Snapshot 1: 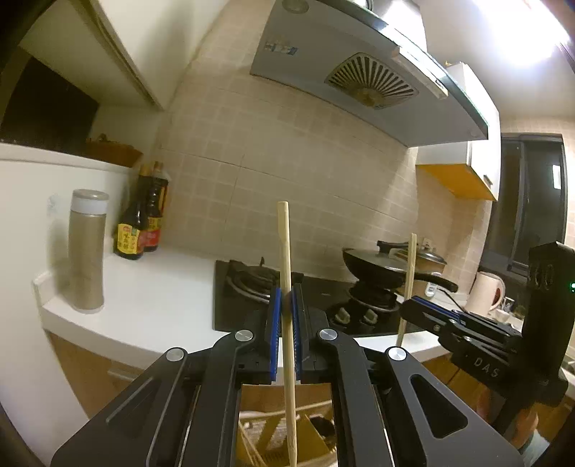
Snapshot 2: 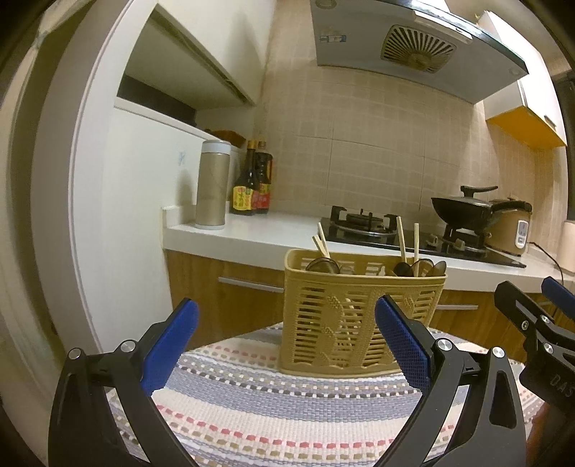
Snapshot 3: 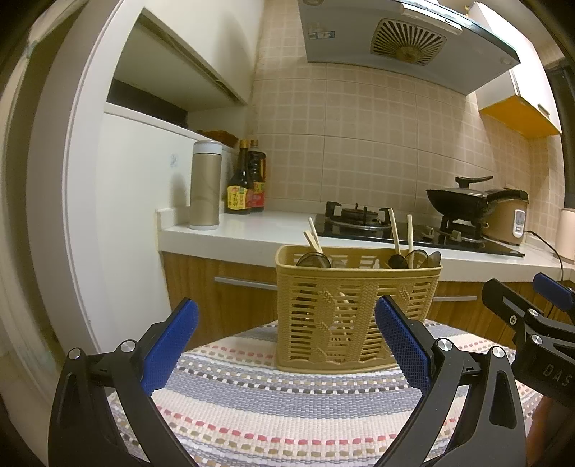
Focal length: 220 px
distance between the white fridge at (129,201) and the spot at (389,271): 0.444 m
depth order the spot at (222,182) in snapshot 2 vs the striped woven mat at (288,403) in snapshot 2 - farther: the spot at (222,182) in snapshot 2
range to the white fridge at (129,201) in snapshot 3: 0.345 m
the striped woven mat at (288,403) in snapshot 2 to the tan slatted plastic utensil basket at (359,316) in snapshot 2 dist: 0.124 m
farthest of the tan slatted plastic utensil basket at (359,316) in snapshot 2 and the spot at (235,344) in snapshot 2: the spot at (235,344) in snapshot 2
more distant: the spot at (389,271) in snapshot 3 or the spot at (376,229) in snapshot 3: the spot at (376,229) in snapshot 3
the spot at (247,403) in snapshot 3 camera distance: 0.181 m
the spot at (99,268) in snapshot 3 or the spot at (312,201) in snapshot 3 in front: the spot at (99,268) in snapshot 3
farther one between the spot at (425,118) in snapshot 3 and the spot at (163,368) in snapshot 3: the spot at (425,118) in snapshot 3
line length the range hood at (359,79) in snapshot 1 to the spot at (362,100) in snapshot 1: 0.125 m
